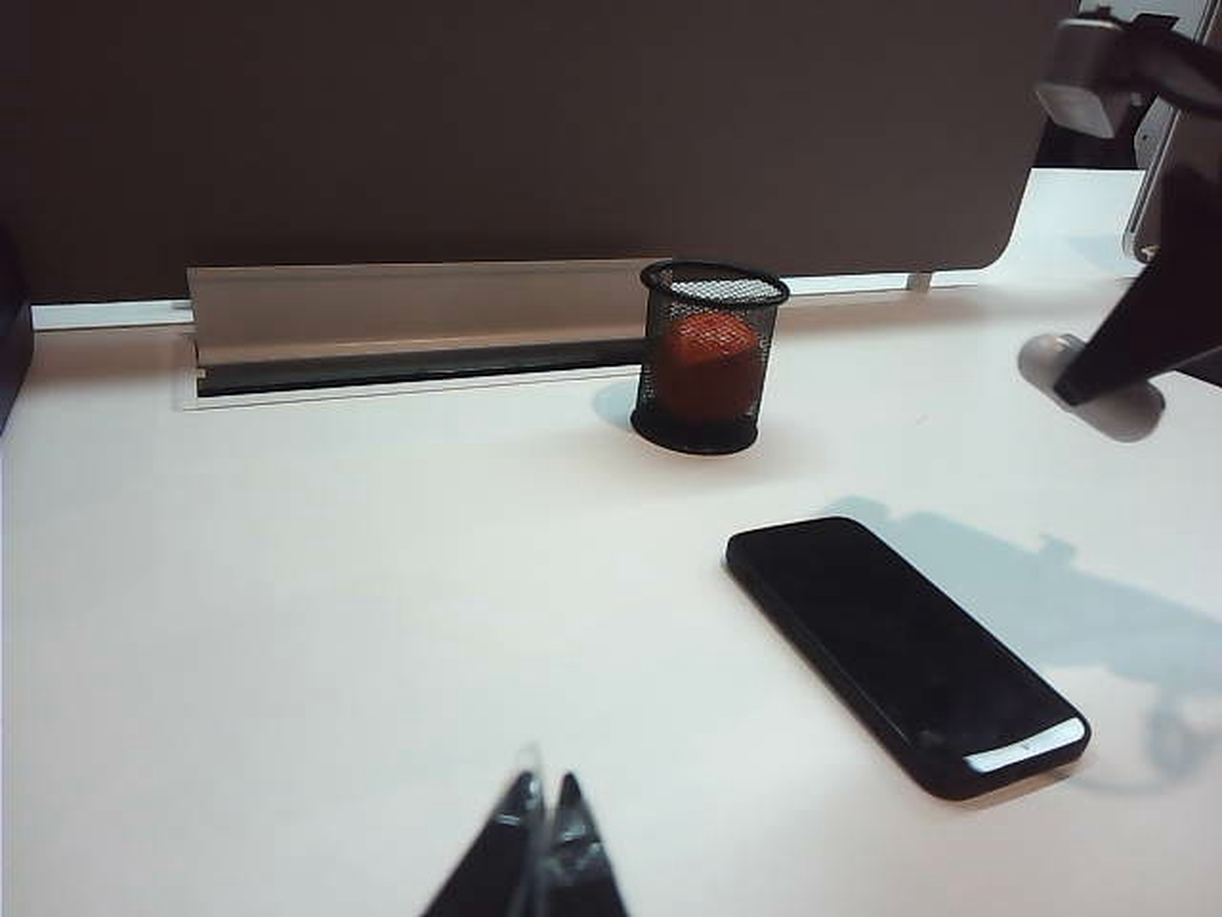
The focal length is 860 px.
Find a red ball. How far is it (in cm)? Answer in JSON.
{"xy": [707, 358], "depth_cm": 51.6}
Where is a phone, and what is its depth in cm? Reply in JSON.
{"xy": [961, 711], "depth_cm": 33.3}
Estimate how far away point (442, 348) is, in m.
0.66
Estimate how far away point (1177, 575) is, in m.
0.45
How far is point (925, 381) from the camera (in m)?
0.68
